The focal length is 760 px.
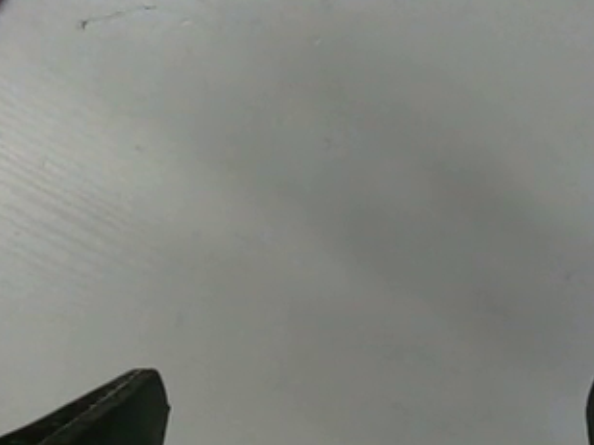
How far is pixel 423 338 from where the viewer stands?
0.253 m

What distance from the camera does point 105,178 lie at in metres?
0.231

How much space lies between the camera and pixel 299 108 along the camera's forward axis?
9.06 inches

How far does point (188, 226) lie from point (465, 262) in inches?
3.55

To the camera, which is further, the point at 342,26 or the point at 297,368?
the point at 297,368

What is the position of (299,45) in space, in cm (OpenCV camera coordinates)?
(0.1, -5.1, 22.5)

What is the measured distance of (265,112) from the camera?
23.0cm

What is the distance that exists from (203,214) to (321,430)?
8.6 cm

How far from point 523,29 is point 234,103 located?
0.090 meters

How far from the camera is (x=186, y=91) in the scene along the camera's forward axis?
0.227m

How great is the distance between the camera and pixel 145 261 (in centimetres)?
23.9

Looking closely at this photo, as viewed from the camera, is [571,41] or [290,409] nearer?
[571,41]

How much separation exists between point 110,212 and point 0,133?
1.45 inches

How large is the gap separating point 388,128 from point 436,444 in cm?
11.5

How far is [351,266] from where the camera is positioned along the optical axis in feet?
0.803

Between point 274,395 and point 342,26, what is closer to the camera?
point 342,26

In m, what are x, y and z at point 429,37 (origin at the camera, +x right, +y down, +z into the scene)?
(0.040, -0.055, 0.228)

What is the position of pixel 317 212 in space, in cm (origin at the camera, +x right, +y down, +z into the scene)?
(0.7, -0.3, 23.9)

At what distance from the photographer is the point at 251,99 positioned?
0.750ft

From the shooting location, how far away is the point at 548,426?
267mm

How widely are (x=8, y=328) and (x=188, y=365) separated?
56 millimetres
